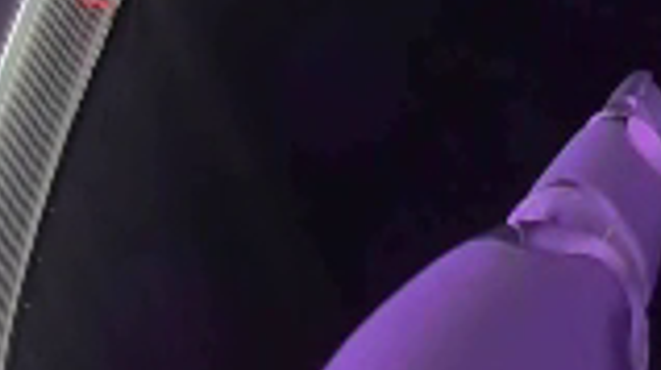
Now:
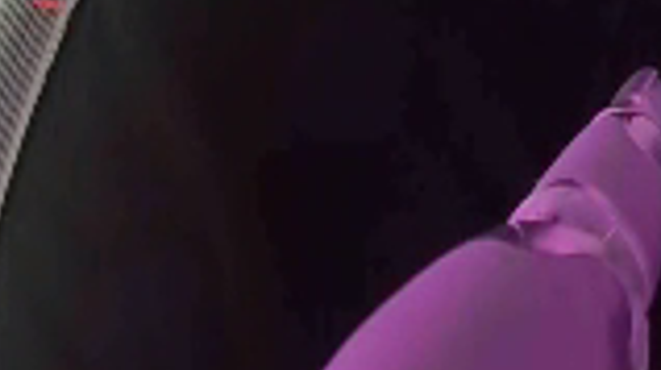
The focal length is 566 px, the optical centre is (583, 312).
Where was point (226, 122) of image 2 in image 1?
[269, 121]
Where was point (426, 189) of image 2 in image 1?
[468, 193]
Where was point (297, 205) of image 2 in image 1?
[340, 205]
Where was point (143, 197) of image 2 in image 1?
[185, 192]
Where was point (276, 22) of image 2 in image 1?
[318, 24]
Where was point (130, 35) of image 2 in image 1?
[171, 31]
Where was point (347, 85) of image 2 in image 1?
[390, 88]
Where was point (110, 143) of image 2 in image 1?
[151, 137]
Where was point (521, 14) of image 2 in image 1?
[563, 23]
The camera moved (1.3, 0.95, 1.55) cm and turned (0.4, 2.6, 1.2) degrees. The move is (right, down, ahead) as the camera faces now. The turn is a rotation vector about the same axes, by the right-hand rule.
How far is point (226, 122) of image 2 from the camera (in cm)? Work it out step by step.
Match in image 1: (269, 121)
Lens distortion: too large to triangulate
Depth by eye ≈ 67.5 cm
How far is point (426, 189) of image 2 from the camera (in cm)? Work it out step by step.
Match in image 1: (468, 193)
Lens distortion: too large to triangulate
Depth by eye ≈ 60.0 cm
